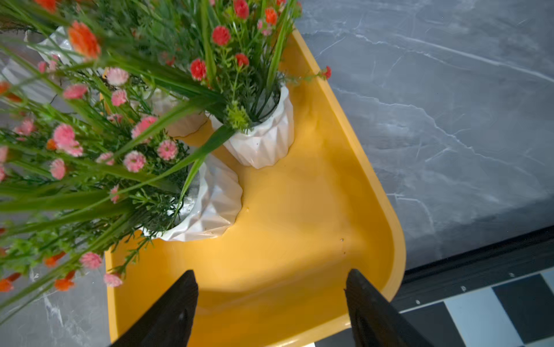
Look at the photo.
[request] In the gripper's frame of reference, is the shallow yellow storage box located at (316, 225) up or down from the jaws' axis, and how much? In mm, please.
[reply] The gripper should go 64 mm down.
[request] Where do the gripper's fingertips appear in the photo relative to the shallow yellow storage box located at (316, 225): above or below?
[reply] The gripper's fingertips appear below the shallow yellow storage box located at (316, 225) in the photo.
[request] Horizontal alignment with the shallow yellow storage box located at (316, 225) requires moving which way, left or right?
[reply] It's right for the shallow yellow storage box.
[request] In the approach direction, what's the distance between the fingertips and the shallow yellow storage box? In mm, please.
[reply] Something like 109 mm.
